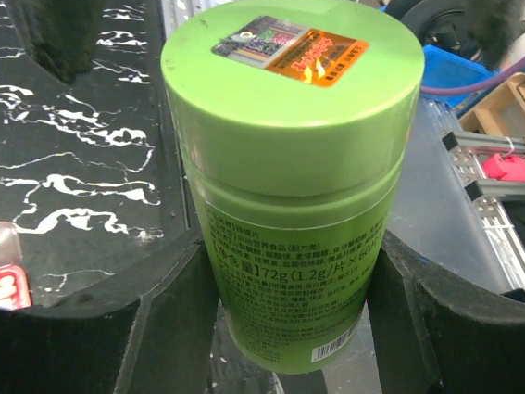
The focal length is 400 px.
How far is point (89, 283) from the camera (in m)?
0.369
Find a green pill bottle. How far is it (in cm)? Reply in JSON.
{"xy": [293, 69], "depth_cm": 6.8}
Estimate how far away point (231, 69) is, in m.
0.068
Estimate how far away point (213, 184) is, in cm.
7.3
